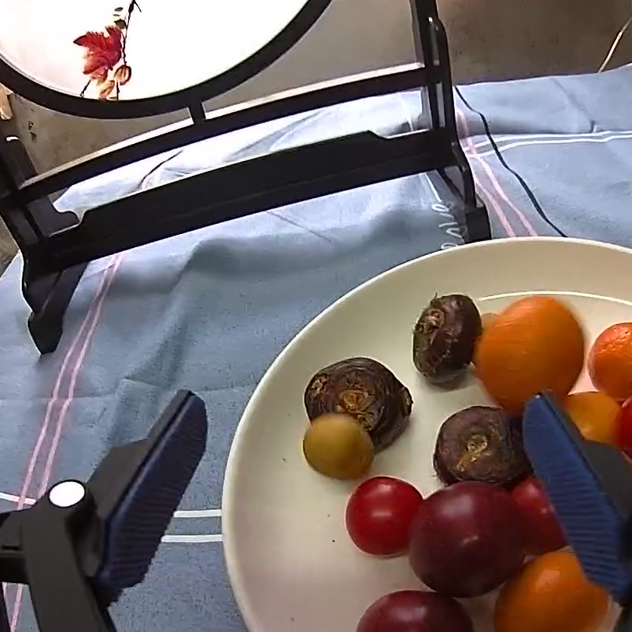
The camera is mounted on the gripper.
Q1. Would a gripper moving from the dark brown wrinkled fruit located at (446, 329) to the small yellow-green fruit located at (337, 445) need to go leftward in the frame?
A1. yes

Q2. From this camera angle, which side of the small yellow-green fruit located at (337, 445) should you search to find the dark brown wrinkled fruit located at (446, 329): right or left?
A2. right

